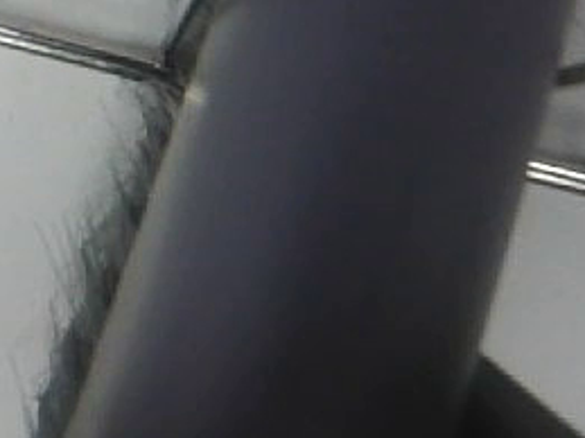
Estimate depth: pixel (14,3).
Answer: Looks like 18 cm.
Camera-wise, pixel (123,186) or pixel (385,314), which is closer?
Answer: Pixel (385,314), it seems.
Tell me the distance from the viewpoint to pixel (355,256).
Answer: About 10 cm.
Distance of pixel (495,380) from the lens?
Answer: Around 11 cm.
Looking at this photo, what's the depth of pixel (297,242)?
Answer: It's 10 cm away.
